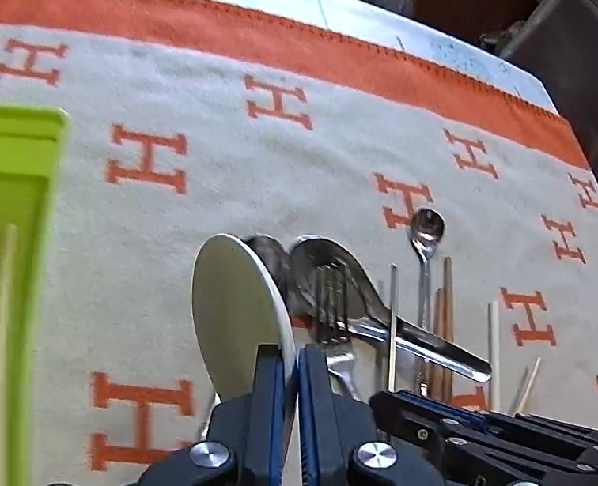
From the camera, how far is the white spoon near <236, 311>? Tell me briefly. I'd estimate 13.6 centimetres.
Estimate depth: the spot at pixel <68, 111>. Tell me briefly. The spot at pixel <68, 111> sits about 26.3 centimetres away.
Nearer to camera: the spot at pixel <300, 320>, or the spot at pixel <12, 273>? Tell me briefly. The spot at pixel <12, 273>, it seems.
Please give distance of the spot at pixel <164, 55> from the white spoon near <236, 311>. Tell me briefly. Close to 24.9 centimetres.
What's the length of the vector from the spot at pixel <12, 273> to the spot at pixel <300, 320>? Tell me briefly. About 14.9 centimetres apart.
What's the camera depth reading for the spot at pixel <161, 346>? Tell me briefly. I'd estimate 21.8 centimetres.
